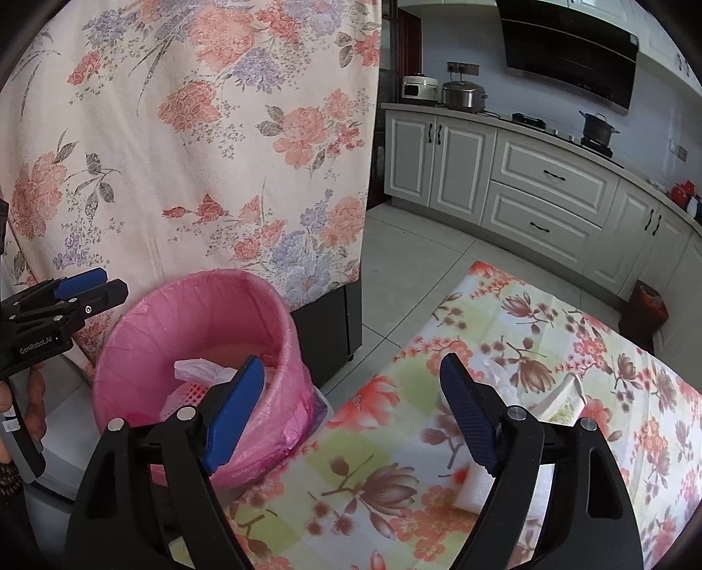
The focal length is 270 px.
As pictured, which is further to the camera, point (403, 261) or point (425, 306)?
point (403, 261)

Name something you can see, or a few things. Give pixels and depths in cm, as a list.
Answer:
- white foam block (476, 487): 13.9 cm
- bin (198, 316): 32.7 cm

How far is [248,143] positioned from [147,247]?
20.8 centimetres

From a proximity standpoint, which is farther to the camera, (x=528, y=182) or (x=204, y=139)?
(x=528, y=182)

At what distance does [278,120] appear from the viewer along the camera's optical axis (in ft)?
1.171

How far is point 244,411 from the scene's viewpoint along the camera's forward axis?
91 millimetres

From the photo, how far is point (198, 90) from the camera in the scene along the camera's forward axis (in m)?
0.226

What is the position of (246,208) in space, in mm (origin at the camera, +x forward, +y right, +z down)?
(377, -161, -124)

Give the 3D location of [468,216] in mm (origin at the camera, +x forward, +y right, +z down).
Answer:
(1563, 736, -466)

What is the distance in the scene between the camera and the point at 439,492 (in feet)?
0.587

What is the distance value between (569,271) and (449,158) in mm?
1001

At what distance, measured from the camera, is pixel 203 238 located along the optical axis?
358 mm

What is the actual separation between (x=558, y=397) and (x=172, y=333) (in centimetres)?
45.3

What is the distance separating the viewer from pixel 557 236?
3.902 feet

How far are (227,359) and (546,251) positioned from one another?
1.643 meters

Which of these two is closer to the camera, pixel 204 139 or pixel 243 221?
pixel 204 139

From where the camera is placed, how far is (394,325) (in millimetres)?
1124

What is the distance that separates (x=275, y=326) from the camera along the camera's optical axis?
0.303 m
